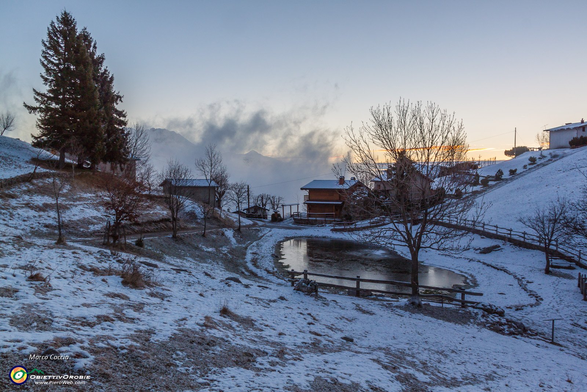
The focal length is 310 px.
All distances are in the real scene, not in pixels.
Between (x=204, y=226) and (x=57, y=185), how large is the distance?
1376 centimetres

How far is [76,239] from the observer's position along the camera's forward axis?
20.6 m

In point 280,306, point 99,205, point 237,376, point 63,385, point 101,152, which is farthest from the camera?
point 101,152

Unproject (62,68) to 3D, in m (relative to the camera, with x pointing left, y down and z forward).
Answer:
(24.84, -13.65, 33.84)

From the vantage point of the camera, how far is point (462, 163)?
1508 centimetres

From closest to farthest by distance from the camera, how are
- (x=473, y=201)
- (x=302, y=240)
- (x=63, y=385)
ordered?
(x=63, y=385), (x=473, y=201), (x=302, y=240)

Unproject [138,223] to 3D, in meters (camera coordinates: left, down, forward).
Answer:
(14.34, 2.55, 29.11)

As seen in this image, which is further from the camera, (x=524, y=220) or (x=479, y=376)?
(x=524, y=220)

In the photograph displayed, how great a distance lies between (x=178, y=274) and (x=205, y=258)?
11.5 m

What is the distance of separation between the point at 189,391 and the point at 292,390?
5.89 ft

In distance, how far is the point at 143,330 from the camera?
22.4 feet

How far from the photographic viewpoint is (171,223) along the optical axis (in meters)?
34.1

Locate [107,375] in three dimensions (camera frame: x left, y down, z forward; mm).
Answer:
(2821, 2718, 4777)

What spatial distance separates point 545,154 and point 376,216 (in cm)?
7977

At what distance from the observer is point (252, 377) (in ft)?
19.0

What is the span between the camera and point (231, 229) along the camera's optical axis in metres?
43.2

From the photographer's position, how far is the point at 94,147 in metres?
34.4

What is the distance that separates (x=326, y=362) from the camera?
7.33m

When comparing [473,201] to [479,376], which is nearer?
[479,376]

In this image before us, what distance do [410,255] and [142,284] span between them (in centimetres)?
3103

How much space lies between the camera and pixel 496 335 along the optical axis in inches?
506

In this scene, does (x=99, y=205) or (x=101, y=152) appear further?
(x=101, y=152)

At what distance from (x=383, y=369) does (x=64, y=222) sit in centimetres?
2487
